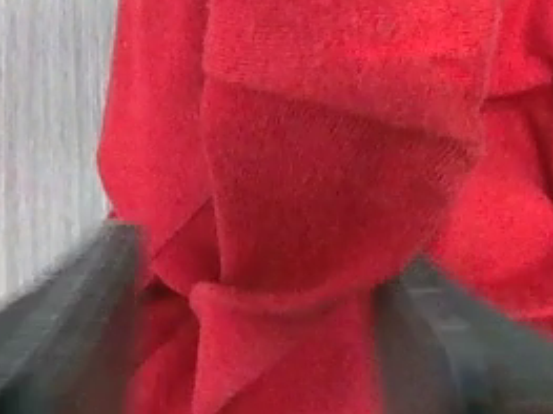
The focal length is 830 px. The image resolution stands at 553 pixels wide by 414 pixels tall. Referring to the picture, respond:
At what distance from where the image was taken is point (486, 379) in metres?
0.08

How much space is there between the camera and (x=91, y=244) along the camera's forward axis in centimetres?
13.5

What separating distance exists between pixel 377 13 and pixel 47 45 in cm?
26.4

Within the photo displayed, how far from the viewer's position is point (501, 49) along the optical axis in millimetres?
272

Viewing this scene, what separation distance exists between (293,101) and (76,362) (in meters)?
0.04

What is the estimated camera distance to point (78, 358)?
99 millimetres

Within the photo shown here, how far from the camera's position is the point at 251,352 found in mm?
147

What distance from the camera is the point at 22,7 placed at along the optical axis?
1.110ft

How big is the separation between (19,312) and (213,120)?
3.8 centimetres

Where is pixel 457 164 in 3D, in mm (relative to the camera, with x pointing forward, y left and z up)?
(103, -23, 5)

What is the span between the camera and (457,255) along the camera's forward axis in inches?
10.91

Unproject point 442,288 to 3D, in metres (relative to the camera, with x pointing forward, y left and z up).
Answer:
(0.114, -0.023, -0.011)

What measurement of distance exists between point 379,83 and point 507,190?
195 millimetres

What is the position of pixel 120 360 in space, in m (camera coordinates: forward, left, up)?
(0.130, 0.024, -0.024)

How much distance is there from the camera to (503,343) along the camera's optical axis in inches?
3.67

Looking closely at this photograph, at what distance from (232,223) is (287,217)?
12 mm

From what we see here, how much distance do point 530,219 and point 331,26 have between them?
0.20 m

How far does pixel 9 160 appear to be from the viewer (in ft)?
1.11
